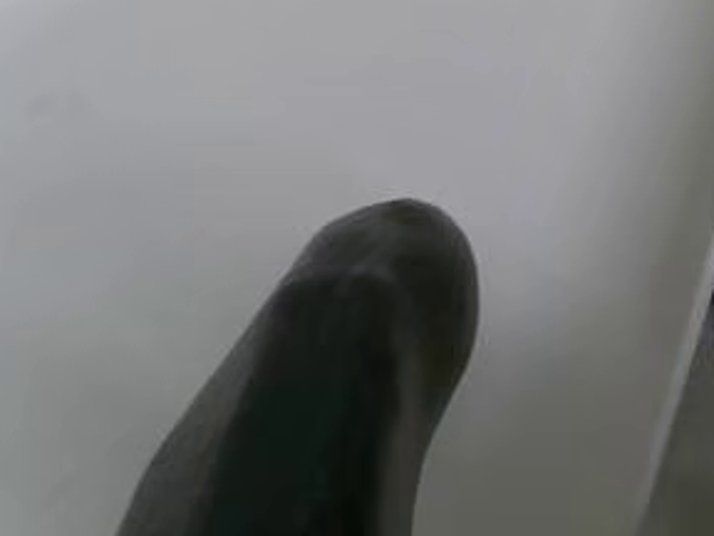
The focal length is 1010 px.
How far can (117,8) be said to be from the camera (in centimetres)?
17.0

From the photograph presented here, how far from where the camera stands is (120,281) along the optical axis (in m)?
0.144

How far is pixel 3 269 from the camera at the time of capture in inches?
6.01

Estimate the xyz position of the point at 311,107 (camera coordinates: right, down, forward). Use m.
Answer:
(-0.006, -0.023, 0.148)

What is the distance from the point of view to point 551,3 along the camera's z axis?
0.145 m

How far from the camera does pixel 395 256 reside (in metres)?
0.083

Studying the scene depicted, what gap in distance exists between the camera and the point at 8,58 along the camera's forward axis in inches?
6.79

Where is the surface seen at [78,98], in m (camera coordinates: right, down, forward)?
(-0.043, -0.027, 0.164)

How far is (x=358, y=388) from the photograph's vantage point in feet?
0.222

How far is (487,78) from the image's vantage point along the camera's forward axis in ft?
0.464

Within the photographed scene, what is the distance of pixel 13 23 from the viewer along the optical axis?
175mm
